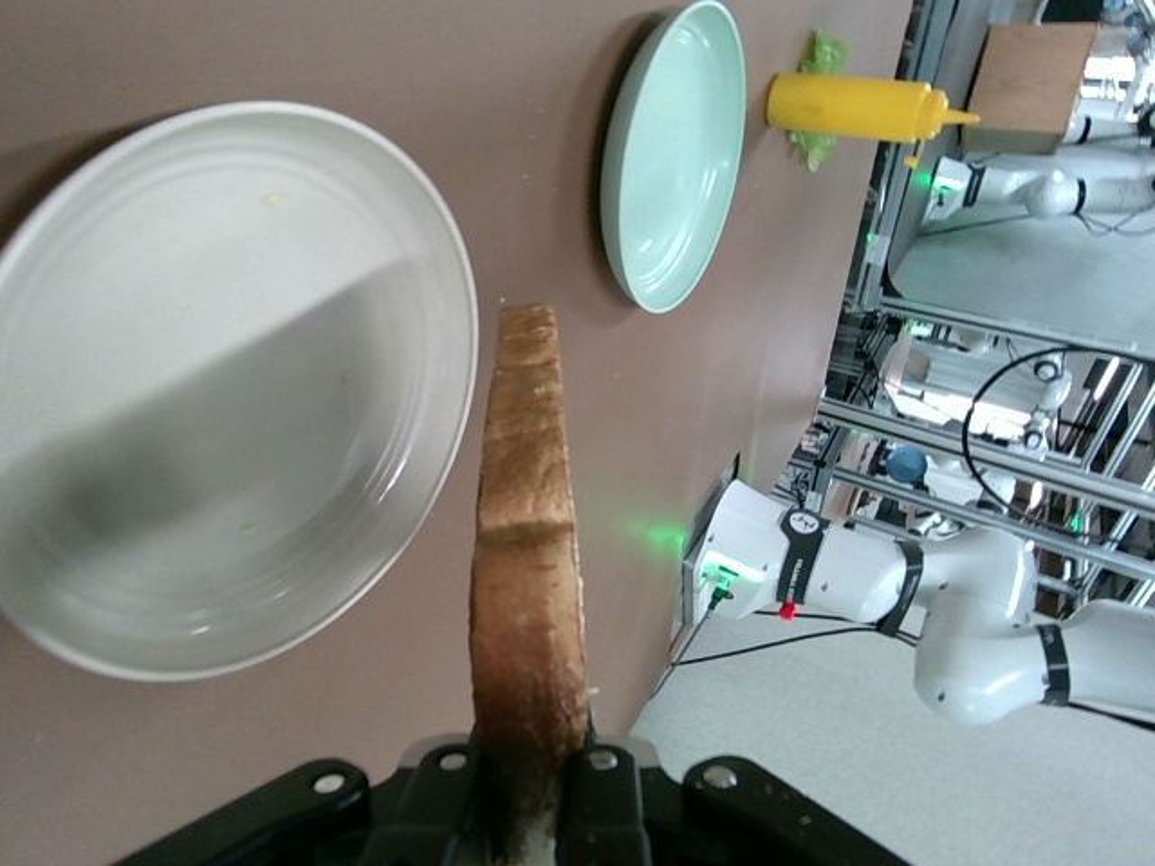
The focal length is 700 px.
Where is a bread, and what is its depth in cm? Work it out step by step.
Position in the image: (531, 596)
Edge pixels: (472, 588), (582, 583)
Apparent size = √((582 − 472)² + (588 − 583)²) = 110 px
Actual size ≈ 1.8 cm
Distance from the camera = focal length × actual size / apparent size = 700 × 1.8 / 110 = 11.5 cm
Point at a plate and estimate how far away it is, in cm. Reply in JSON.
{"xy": [235, 388], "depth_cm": 24.7}
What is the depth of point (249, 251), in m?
0.238
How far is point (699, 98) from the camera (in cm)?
50.0
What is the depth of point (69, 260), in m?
0.191
